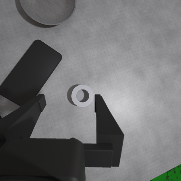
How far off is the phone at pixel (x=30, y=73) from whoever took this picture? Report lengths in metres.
0.296 metres.

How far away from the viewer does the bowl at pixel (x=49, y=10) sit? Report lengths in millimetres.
316 millimetres.

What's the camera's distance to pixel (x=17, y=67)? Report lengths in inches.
11.5 inches.

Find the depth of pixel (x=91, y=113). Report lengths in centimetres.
32.8 centimetres.

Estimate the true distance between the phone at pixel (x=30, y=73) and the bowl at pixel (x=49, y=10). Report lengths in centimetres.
16.6 centimetres.

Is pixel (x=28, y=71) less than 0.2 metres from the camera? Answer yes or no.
No.

